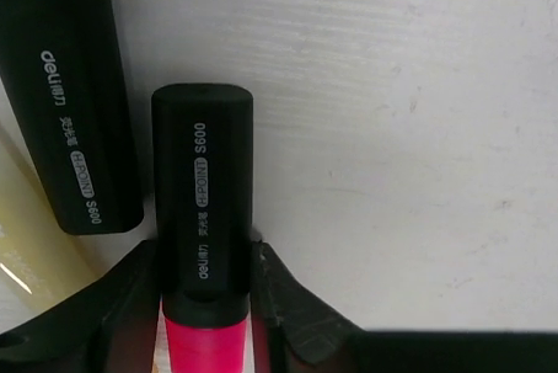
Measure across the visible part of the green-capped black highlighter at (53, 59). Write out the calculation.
Real size ≈ 2.6 cm
Opposite edges: (0, 72), (117, 44)
Size in pixels = √((117 - 0)² + (72 - 44)²) = 120 px
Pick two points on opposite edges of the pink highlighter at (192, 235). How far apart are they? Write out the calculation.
Real size ≈ 2.5 cm
Opposite edges: (159, 235), (250, 235)
Size in pixels = 250 - 159 = 91 px
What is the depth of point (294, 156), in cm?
13.3
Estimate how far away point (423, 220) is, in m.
0.148
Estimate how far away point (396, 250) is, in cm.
15.5
